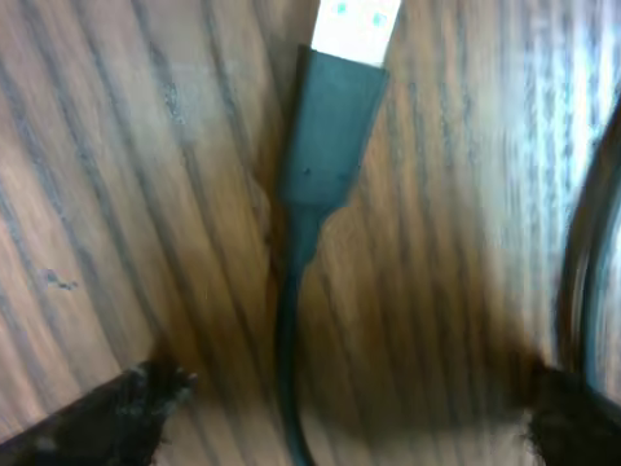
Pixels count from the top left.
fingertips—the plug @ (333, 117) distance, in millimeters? 59
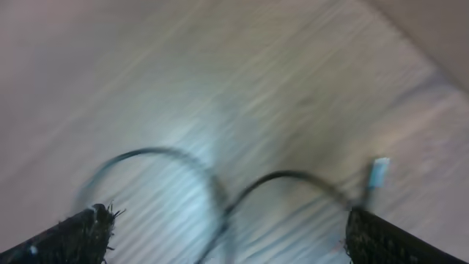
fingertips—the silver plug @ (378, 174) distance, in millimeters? 193
